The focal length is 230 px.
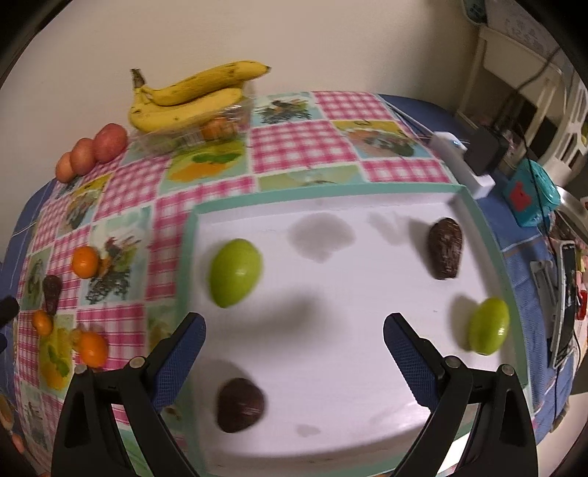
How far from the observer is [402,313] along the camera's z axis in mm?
164

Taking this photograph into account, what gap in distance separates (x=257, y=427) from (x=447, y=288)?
19.9 cm

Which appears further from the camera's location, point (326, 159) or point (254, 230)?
point (326, 159)

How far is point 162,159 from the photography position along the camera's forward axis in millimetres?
275

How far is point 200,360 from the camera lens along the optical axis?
0.499 ft

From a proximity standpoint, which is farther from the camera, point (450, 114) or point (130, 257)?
point (450, 114)

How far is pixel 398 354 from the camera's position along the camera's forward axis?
0.283ft

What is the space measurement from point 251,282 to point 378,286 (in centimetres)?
10.2

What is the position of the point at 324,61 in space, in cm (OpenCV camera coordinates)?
(5.9, -36.0, 30.9)

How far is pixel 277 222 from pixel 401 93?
17.56 inches

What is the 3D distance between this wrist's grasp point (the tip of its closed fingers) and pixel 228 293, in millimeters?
53

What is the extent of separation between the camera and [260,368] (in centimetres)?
15.0

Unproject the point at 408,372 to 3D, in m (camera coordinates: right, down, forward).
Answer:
(0.049, 0.051, 0.076)

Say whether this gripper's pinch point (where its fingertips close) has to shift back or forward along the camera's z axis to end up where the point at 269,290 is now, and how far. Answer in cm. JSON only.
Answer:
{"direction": "forward", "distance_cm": 4.9}

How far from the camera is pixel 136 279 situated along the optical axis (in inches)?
7.43

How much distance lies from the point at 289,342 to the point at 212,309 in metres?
0.067

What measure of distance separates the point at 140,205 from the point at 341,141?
26.8cm

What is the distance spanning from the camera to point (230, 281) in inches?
5.96

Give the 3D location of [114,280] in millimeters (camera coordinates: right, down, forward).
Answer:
(-195, 31, 188)

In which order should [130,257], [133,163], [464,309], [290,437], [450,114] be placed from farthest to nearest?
1. [450,114]
2. [133,163]
3. [130,257]
4. [464,309]
5. [290,437]

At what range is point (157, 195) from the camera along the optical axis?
23.2 centimetres

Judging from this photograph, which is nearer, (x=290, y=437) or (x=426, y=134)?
(x=290, y=437)

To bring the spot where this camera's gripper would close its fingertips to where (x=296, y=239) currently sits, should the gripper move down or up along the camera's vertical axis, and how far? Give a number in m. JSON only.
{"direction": "up", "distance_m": 0.048}

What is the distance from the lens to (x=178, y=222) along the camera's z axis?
0.708 ft

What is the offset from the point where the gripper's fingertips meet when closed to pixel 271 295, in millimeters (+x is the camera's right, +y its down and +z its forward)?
(-18, -2, 47)

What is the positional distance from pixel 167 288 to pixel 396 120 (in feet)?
1.357

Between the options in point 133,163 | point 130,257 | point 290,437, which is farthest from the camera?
point 133,163
